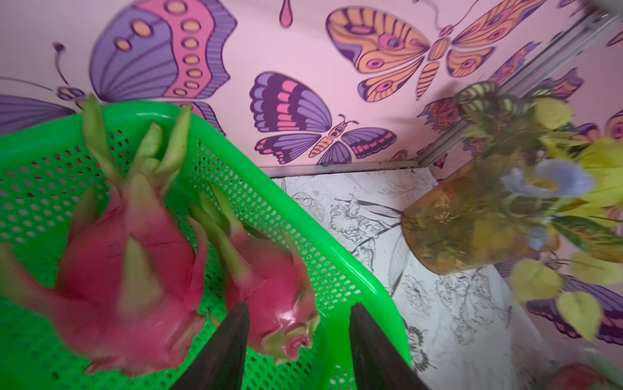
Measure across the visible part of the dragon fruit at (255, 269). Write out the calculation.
True span ≈ 7.1 cm
Opposite edges: (225, 281), (299, 253)
Apparent span = √((299 − 225)² + (281 − 253)²) = 79 px
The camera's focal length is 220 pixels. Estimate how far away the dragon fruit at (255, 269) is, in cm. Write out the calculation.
Distance = focal length × true span ÷ apparent span = 220 × 7.1 ÷ 79 = 19.8 cm
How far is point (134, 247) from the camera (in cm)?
14.5
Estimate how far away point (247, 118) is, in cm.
30.3
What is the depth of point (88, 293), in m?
0.141
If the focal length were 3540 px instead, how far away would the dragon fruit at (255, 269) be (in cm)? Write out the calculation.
Distance = focal length × true span ÷ apparent span = 3540 × 7.1 ÷ 79 = 318.2 cm
